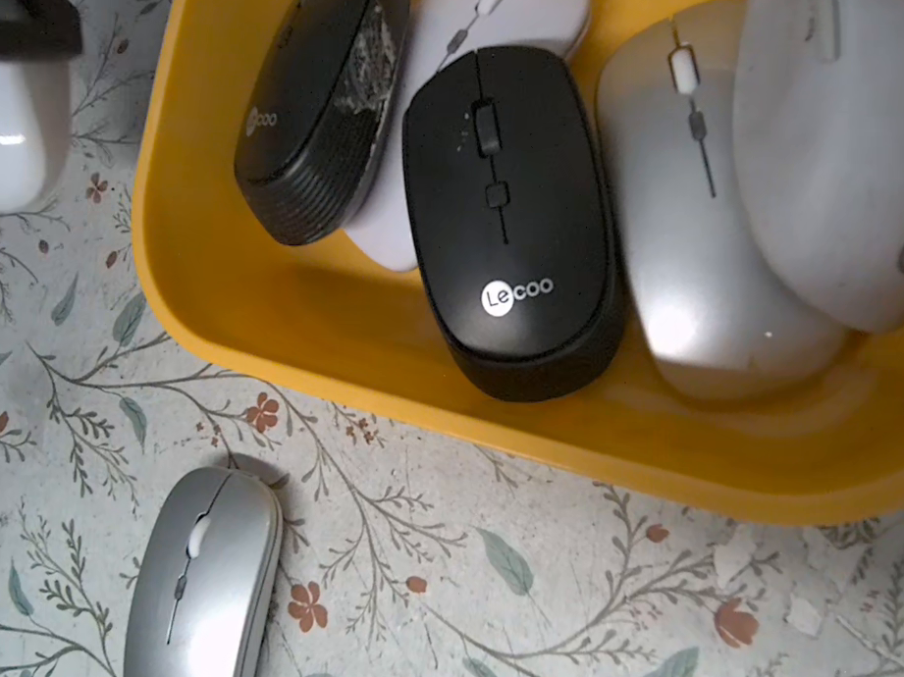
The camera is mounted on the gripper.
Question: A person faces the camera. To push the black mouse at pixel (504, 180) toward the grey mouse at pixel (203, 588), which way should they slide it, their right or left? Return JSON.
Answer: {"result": "right"}

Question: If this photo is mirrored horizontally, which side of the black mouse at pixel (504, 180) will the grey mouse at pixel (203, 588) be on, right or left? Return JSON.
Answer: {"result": "right"}

